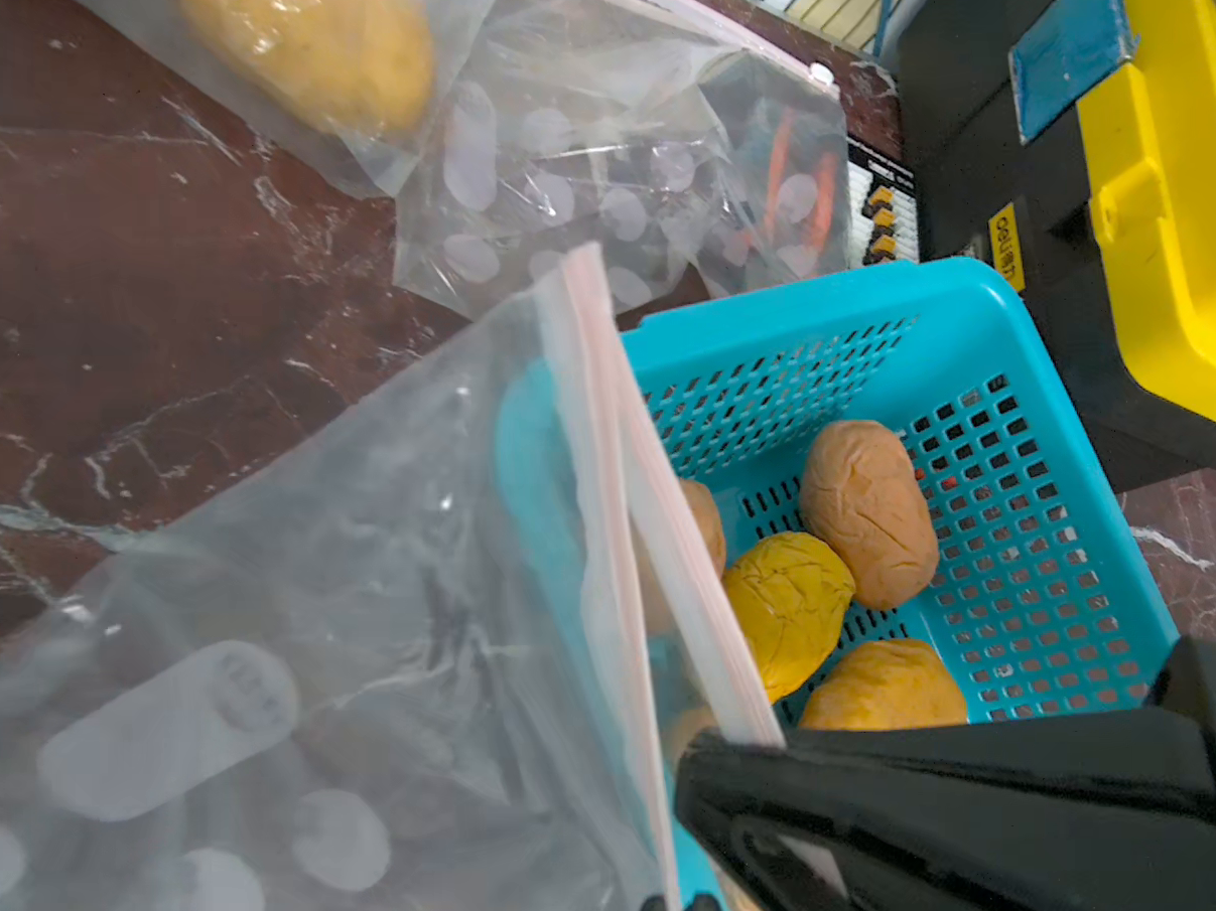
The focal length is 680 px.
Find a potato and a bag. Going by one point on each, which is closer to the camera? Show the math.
Potato: pixel (864, 508), depth ≈ 31.0 cm
Bag: pixel (320, 30), depth ≈ 24.8 cm
Depths: 24.8 < 31.0
Closer: bag
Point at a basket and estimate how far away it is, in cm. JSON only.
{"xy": [905, 345], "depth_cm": 32.1}
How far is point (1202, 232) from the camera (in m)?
0.28
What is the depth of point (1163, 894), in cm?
8.0
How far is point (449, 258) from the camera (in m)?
0.30
